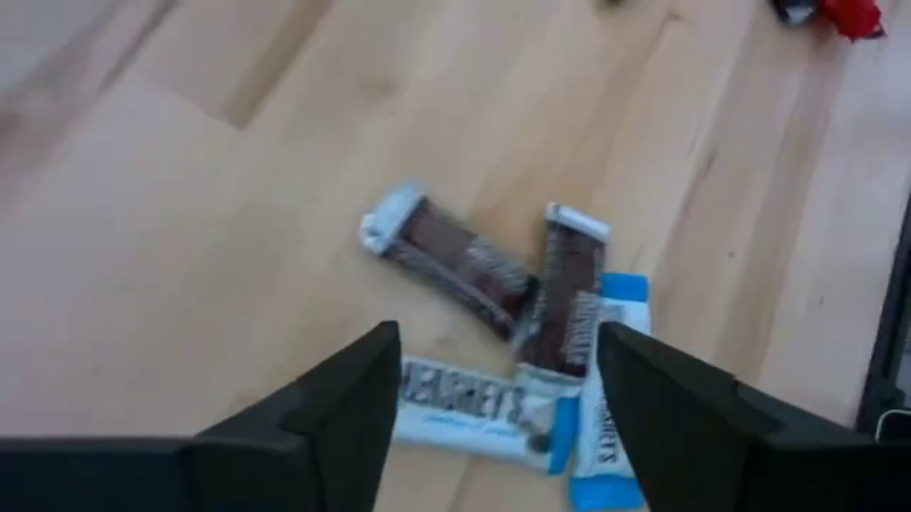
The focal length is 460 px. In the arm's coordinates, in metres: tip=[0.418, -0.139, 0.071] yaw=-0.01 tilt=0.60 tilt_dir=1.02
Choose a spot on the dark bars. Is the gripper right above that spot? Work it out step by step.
Dark bars: pixel (493, 279)
Spot straight below the gripper: (425, 338)
Error right in the picture ≈ 0.023 m
Error up in the picture ≈ 0.022 m
Picture right, in the arm's axes = (cos(yaw), sin(yaw)) = (cos(-0.01), sin(-0.01)) = (1.000, -0.010)
Picture up, in the arm's axes = (-sin(yaw), cos(yaw)) = (0.010, 1.000)
Move = error right × picture right + error up × picture up = 0.023 × (1.000, -0.010) + 0.022 × (0.010, 1.000) = (0.023, 0.022) m
Target = tip + move = (0.418, -0.139) + (0.023, 0.022) = (0.441, -0.117) m
Distance to move = √(0.023² + 0.022²) = 0.032 m
Lined up (within 0.02 m)? 0.032 ≥ 0.02, so no
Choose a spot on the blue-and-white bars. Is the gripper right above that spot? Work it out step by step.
Blue-and-white bars: pixel (471, 406)
Spot straight below the gripper: (425, 338)
Error right in the picture ≈ 0.015 m
Error up in the picture ≈ -0.024 m
Picture right, in the arm's axes = (cos(yaw), sin(yaw)) = (cos(-0.01), sin(-0.01)) = (1.000, -0.010)
Picture up, in the arm's axes = (-sin(yaw), cos(yaw)) = (0.010, 1.000)
Move = error right × picture right + error up × picture up = 0.015 × (1.000, -0.010) + (-0.024) × (0.010, 1.000) = (0.015, -0.024) m
Target = tip + move = (0.418, -0.139) + (0.015, -0.024) = (0.433, -0.163) m
Distance to move = √(0.015² + (-0.024)²) = 0.028 m
Lined up (within 0.02 m)? 0.028 ≥ 0.02, so no
